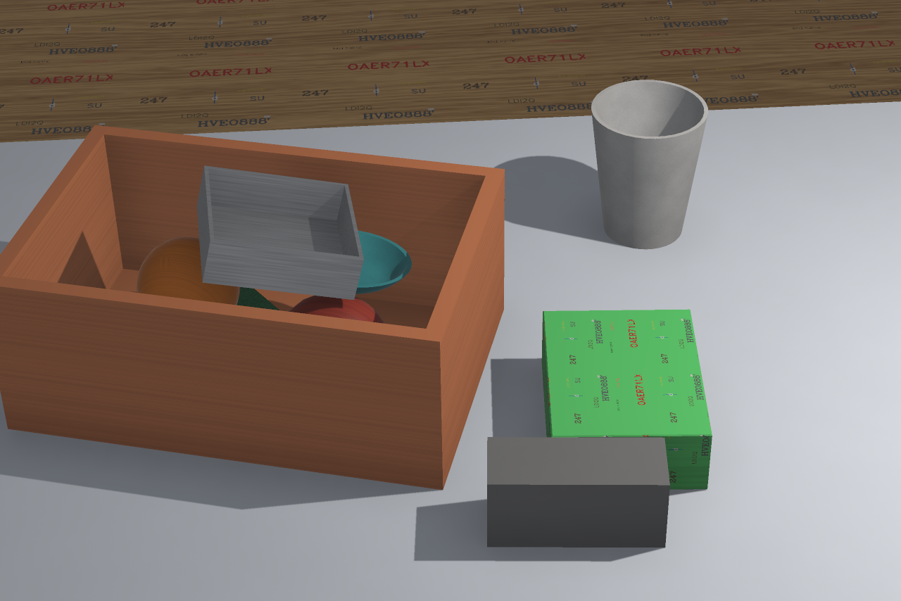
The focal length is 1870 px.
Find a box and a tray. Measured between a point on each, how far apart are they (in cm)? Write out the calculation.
Box: at (628, 383), depth ≈ 121.2 cm
Tray: at (278, 233), depth ≈ 126.5 cm
Gap in the image plane ≈ 25.3 cm
Depth gap = 126.5 - 121.2 = 5.3 cm
Total distance = √(gap in the image plane² + depth gap²) = √(25.3² + 5.3²) = 25.8 cm
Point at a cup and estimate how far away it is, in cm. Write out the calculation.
Location: (646, 165)
Edges: (649, 80), (649, 248)
Apparent span = 248 - 80 = 168 px
Actual span ≈ 12.7 cm
Distance from the camera = focal length · actual span / apparent span = 1870 · 12.7 / 168 = 141.4 cm
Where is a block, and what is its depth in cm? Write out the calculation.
Location: (577, 492)
Edges: (487, 492), (669, 492)
Apparent span = 669 - 487 = 182 px
Actual span ≈ 11.0 cm
Distance from the camera = focal length · actual span / apparent span = 1870 · 11.0 / 182 = 113.0 cm
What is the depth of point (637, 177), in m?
1.371
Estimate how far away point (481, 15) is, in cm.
360.6
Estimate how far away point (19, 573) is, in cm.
114.4
